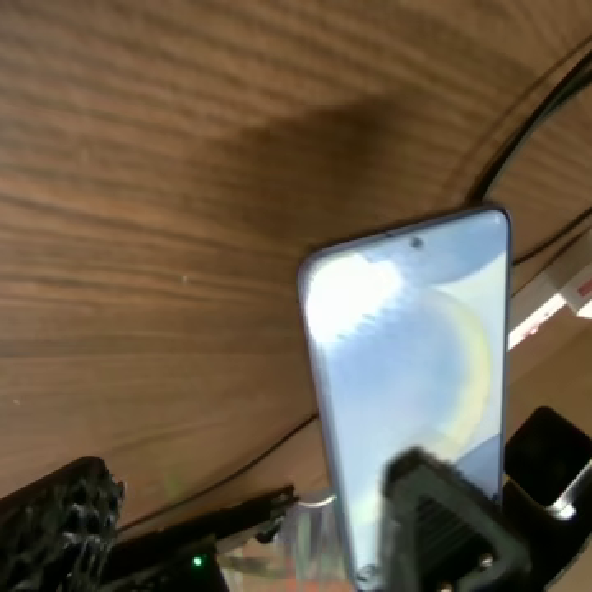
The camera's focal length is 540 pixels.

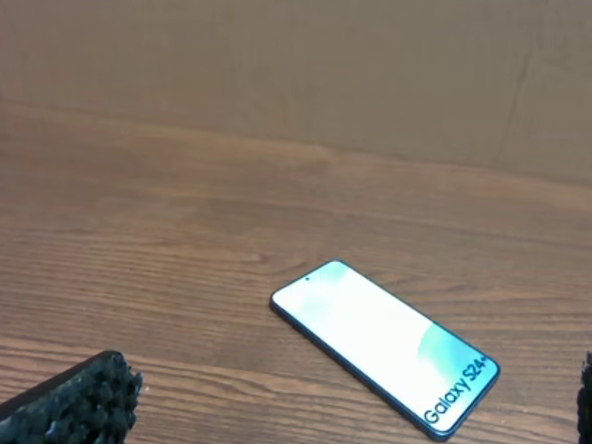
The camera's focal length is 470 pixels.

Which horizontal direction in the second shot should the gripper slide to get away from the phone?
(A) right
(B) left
(B) left

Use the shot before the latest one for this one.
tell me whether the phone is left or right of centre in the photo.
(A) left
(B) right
(B) right

